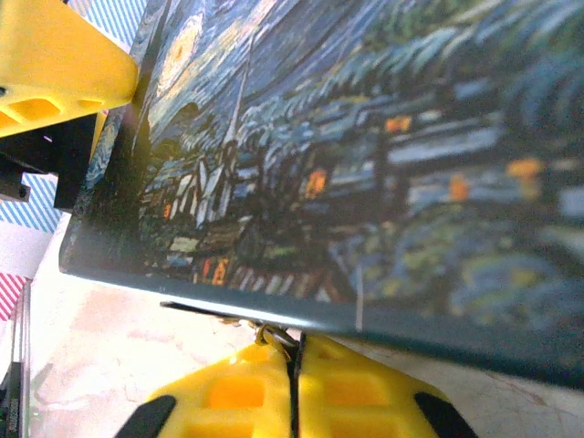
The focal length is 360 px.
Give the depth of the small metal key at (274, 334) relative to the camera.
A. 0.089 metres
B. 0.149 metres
A. 0.089 metres
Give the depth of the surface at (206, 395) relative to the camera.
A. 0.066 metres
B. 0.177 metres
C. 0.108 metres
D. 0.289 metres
A. 0.066 metres
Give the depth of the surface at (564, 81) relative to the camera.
0.024 metres
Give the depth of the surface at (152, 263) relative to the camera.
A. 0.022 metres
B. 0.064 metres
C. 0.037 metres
B. 0.064 metres
